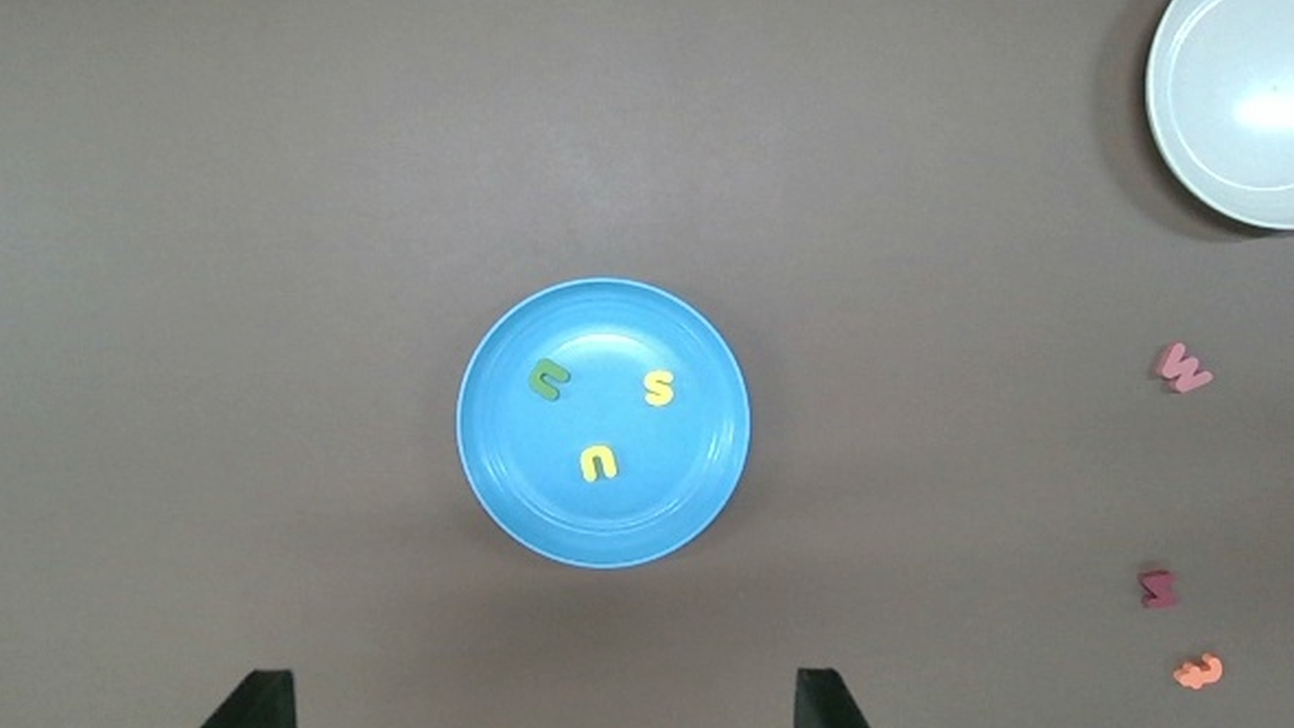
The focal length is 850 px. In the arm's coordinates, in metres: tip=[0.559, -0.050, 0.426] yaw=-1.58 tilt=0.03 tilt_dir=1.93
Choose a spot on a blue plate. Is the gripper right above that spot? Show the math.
Blue plate: at (602, 396)
Going straight down, the gripper lands at: (603, 397)
Gap right in the image ≈ -0.001 m
Gap up in the image ≈ 0.001 m
Image right, in the arm's axes = (cos(yaw), sin(yaw)) = (cos(-1.58), sin(-1.58)) = (-0.009, -1.000)
Image up, in the arm's axes = (-sin(yaw), cos(yaw)) = (1.000, -0.009)
Move = gap right × image right + gap up × image up = -0.001 × (-0.009, -1.000) + 0.001 × (1.000, -0.009) = (0.001, 0.001) m
New position = tip + move = (0.559, -0.050) + (0.001, 0.001) = (0.560, -0.049) m
Distance to move = √(0.001² + 0.001²) = 0.001 m
Lined up (within 0.02 m)? 0.001 < 0.02, so yes
